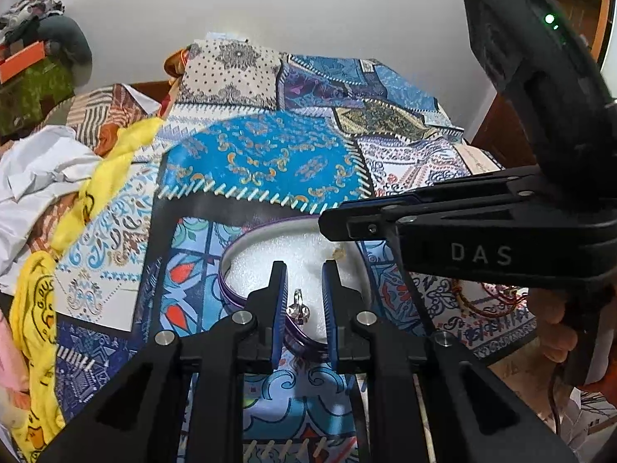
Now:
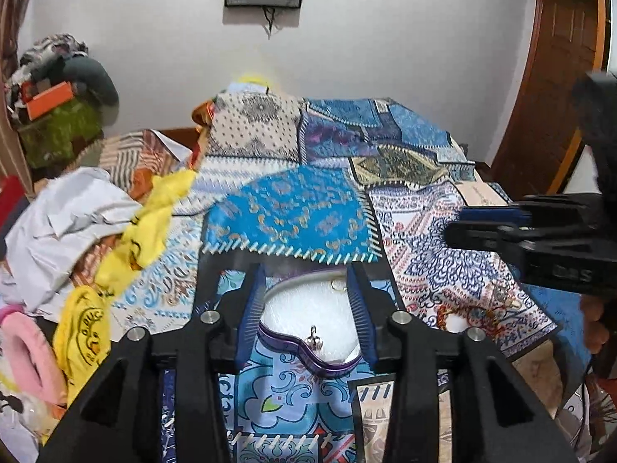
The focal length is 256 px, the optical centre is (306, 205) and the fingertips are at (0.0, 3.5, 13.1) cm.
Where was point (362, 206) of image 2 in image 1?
[350, 153]
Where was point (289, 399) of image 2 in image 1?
[267, 392]
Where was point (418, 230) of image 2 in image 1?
[414, 183]
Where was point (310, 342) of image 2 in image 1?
[294, 312]
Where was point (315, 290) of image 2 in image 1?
[298, 242]
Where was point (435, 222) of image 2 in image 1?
[433, 175]
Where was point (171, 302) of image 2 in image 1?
[119, 261]
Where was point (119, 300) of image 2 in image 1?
[63, 261]
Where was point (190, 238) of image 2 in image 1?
[145, 180]
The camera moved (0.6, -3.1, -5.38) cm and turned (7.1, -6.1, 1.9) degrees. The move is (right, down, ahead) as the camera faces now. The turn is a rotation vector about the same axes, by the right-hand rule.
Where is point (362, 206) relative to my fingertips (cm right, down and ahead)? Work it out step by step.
Match in image 1: (350, 153)
Lens distortion: too large to triangulate
Estimated depth ≈ 36.4 cm
Right of the camera ≈ 8.1 cm
Down from the camera ≈ 0.3 cm
Offset = (right, down, depth) - fingertips = (8.1, 0.3, 36.4) - (0.0, 3.5, 13.1) = (8.1, -3.2, 23.3) cm
If I closed now, would that point be between the fingertips? no
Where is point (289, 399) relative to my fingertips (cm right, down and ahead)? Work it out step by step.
Match in image 1: (267, 392)
Lens distortion: too large to triangulate
Estimated depth ≈ 16.3 cm
Right of the camera ≈ -1.4 cm
Down from the camera ≈ 15.8 cm
Offset = (right, down, depth) - fingertips = (-1.4, 15.8, 16.3) - (0.0, 3.5, 13.1) = (-1.4, 12.3, 3.2) cm
If I closed now, would that point be between the fingertips? no
